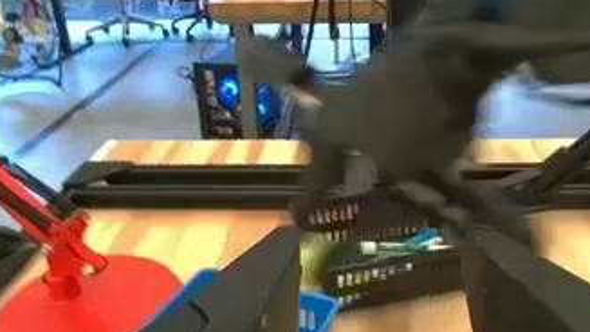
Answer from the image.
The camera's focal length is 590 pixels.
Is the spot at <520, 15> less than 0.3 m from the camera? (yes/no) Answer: Yes.
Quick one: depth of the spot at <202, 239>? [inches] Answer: ~23.1 in.
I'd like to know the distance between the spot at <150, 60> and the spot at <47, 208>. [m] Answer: ~4.036 m.
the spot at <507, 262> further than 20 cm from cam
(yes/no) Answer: No.
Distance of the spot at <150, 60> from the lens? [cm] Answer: ~430.5 cm.
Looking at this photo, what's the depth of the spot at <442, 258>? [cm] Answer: ~46.8 cm.
